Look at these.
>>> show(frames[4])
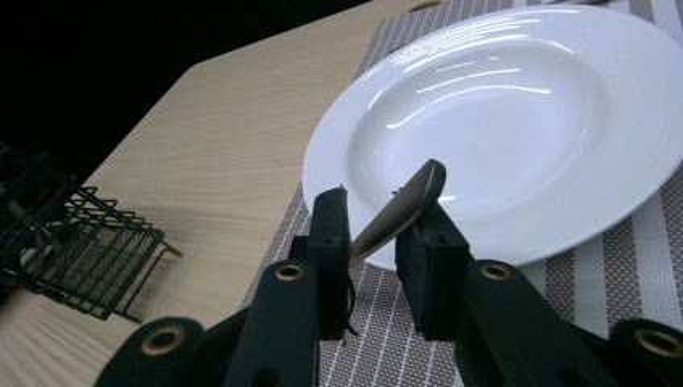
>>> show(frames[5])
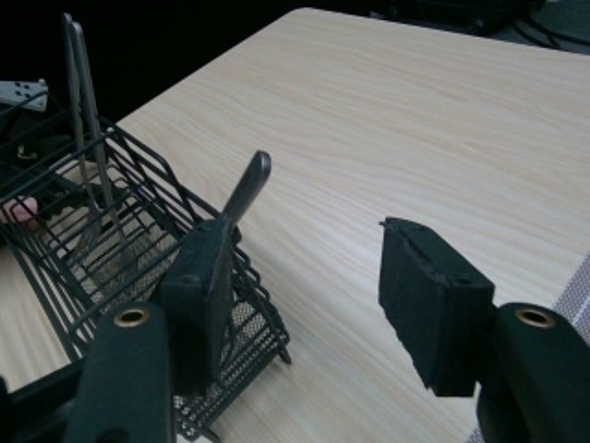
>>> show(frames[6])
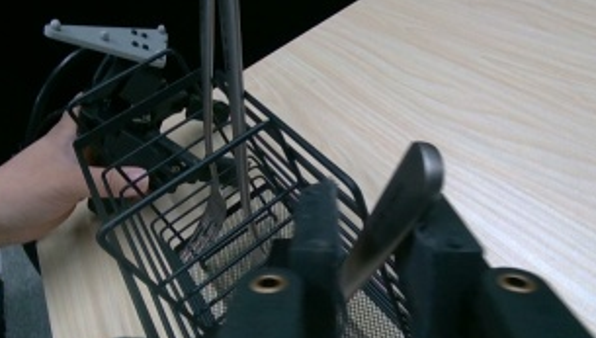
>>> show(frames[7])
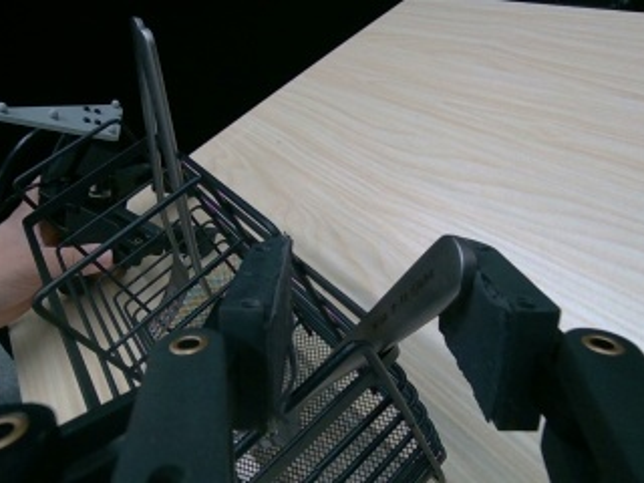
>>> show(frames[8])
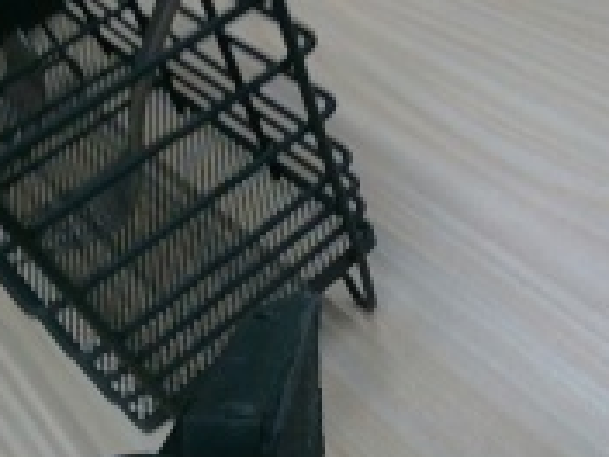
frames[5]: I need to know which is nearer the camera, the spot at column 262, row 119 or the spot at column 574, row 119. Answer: the spot at column 574, row 119
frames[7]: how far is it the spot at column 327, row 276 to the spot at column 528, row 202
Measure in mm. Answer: 146 millimeters
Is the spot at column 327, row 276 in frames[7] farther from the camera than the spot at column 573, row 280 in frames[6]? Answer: yes
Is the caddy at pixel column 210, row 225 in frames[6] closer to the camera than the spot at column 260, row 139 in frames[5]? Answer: yes
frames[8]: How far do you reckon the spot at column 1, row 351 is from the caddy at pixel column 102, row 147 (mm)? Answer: 92 millimeters
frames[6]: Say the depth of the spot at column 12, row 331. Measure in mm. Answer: 1236 millimeters
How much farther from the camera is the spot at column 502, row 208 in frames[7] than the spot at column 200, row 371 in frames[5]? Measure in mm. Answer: 222 millimeters
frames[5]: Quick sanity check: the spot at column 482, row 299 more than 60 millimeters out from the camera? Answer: yes
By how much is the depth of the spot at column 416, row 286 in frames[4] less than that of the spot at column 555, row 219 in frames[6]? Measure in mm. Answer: 170 millimeters
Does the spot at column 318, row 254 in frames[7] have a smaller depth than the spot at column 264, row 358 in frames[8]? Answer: no
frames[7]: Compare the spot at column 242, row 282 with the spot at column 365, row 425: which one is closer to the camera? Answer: the spot at column 242, row 282
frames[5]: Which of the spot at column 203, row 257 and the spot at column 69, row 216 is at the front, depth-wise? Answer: the spot at column 203, row 257
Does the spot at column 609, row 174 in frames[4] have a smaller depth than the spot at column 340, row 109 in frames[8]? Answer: yes
